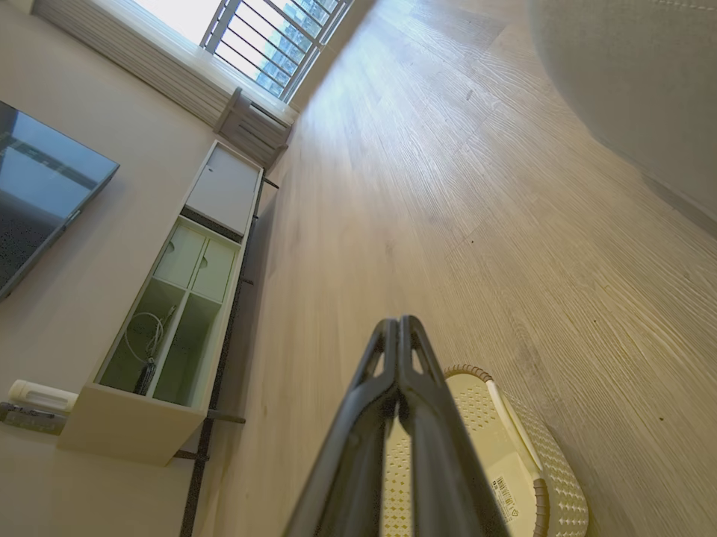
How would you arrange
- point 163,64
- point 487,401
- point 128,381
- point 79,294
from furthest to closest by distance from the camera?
point 163,64 > point 79,294 > point 128,381 > point 487,401

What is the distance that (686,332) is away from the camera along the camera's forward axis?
391 millimetres

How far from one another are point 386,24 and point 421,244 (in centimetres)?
207.7

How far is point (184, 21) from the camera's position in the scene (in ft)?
11.87

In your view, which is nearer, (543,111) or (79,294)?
(543,111)

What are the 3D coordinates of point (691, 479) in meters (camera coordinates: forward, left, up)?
(0.337, -0.338, -0.216)

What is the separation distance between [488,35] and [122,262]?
1.90m

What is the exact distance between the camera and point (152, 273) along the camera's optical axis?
154.5cm

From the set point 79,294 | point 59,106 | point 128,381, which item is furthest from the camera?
point 59,106

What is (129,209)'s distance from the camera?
2.22m

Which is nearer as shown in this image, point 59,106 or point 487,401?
point 487,401

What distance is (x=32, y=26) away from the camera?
299.9 centimetres

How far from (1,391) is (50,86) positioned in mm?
2261

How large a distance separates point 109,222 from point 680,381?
2.40 metres

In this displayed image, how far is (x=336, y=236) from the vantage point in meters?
1.46

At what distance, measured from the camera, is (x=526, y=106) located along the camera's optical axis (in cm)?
82.2

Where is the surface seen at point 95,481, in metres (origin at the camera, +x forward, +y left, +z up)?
(1.274, 0.857, -0.699)

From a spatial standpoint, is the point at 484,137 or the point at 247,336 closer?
the point at 484,137

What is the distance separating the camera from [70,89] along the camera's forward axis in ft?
8.90

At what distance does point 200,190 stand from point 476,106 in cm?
160.9

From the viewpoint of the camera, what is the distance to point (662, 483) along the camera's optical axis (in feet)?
1.17

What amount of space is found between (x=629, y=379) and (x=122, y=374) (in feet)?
5.18

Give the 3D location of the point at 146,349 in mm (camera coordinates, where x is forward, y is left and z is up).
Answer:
(1535, 829, -319)
